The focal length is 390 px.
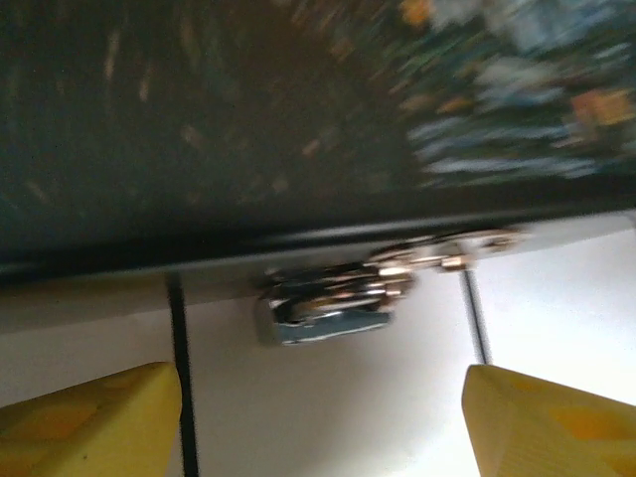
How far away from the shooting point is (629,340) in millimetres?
158

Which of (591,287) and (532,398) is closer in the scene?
(532,398)

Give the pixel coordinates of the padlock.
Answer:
(333, 303)

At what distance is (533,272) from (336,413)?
0.094m

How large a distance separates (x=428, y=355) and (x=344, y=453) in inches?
1.62

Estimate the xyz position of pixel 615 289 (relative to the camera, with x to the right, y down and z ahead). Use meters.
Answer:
(0.125, 0.020, 0.162)

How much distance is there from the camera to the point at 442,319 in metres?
0.135

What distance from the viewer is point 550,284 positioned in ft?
0.500

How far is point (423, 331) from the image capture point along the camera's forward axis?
13.2cm

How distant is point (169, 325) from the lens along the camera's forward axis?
4.32 inches

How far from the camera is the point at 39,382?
3.86 inches

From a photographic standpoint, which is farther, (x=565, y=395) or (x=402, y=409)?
(x=402, y=409)

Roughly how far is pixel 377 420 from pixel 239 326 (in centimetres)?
5.1

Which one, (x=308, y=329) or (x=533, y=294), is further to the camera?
(x=533, y=294)

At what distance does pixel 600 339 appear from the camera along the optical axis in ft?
0.504

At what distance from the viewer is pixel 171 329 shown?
11.0 centimetres

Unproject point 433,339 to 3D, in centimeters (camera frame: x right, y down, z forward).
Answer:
(4.0, 3.3, 13.2)
